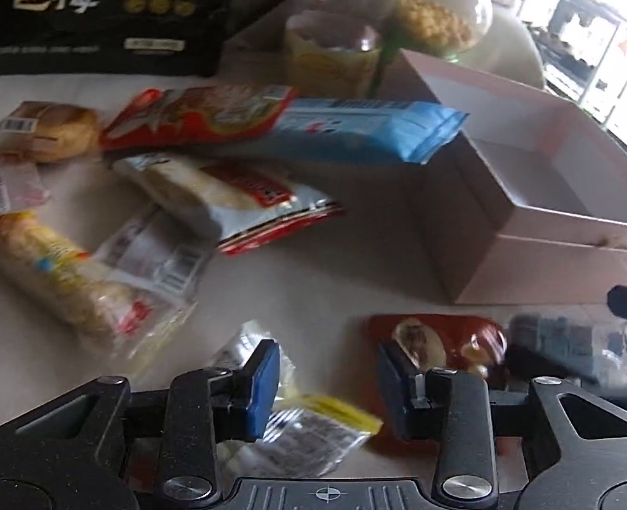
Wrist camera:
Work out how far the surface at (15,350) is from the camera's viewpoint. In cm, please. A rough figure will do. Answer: Roughly 16 centimetres.
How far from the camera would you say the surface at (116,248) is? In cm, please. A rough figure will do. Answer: Estimated at 19 centimetres.
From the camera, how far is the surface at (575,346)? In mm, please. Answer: Approximately 210 millimetres.
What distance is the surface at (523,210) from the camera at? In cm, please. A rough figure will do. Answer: That's 21 centimetres.
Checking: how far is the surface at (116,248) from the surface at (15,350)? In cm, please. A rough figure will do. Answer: Straight line: 6 centimetres.
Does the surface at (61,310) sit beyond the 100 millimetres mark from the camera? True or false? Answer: True
